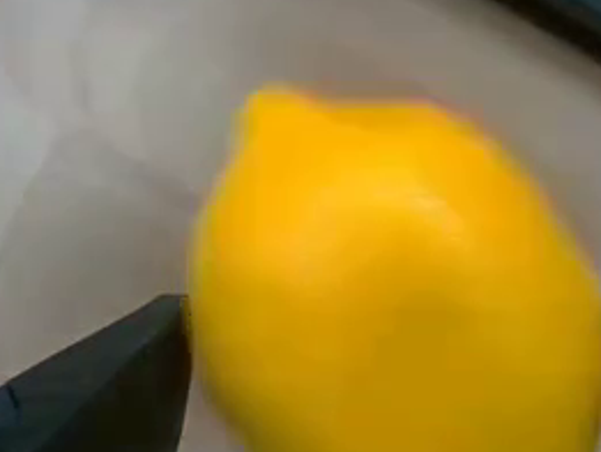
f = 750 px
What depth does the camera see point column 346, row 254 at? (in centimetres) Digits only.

8.8

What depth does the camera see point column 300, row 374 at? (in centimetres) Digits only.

9.0

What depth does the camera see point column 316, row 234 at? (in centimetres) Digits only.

8.9

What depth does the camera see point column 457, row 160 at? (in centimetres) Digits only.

9.2

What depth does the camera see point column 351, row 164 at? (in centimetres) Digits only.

9.0

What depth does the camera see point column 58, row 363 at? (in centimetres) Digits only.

8.4

